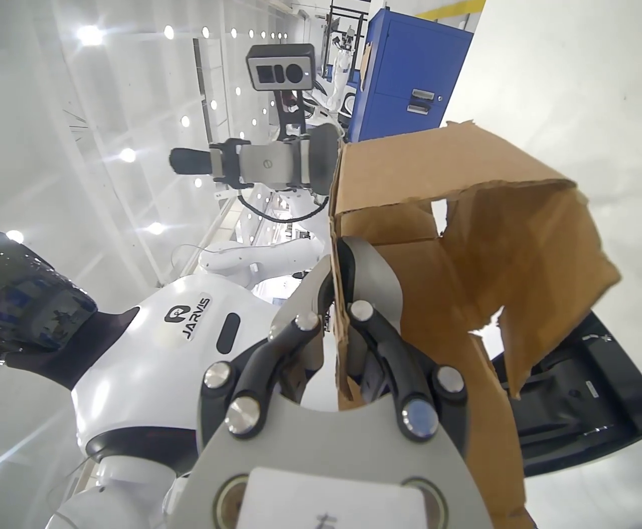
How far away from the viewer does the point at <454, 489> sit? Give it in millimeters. 45 mm
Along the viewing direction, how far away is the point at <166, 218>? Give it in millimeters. 3948 mm
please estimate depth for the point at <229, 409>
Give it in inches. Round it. 2 in
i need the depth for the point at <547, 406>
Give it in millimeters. 617 mm
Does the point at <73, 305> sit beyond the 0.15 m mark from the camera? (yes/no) yes
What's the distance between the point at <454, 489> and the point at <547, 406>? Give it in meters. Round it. 0.89 m
